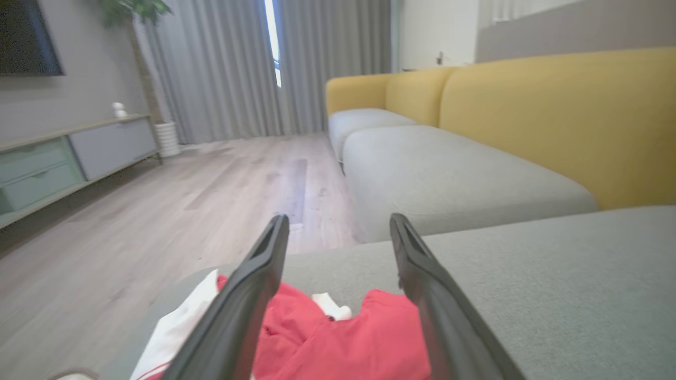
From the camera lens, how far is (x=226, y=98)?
11.028 feet

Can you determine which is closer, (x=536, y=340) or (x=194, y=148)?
(x=536, y=340)

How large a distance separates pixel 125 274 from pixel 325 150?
1.895 metres

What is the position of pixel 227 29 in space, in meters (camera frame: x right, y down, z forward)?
(-1.341, -2.095, 3.054)

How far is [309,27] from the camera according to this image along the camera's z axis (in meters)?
3.133

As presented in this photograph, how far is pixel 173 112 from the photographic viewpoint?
3.340m

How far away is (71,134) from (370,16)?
3.231 metres

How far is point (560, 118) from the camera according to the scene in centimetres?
77.5

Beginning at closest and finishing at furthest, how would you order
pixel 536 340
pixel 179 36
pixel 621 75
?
pixel 536 340 < pixel 621 75 < pixel 179 36

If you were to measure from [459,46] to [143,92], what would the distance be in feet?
9.864

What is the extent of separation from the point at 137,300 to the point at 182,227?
0.515 m

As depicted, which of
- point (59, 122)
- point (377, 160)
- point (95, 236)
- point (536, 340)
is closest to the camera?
point (536, 340)

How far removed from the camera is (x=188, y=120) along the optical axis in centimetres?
339.8

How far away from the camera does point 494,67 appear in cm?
113.7

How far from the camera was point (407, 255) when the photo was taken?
8.1 cm

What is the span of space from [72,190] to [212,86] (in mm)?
2251

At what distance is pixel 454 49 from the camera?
1.870m

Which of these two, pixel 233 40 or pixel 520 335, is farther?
pixel 233 40

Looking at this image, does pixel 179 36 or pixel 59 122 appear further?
pixel 179 36

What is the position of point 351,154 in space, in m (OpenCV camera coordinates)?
(0.066, -0.236, 1.281)

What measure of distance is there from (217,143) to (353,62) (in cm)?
207.5

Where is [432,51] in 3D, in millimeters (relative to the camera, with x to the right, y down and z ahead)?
(823, -1314, 2215)

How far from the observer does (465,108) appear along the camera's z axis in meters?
1.307
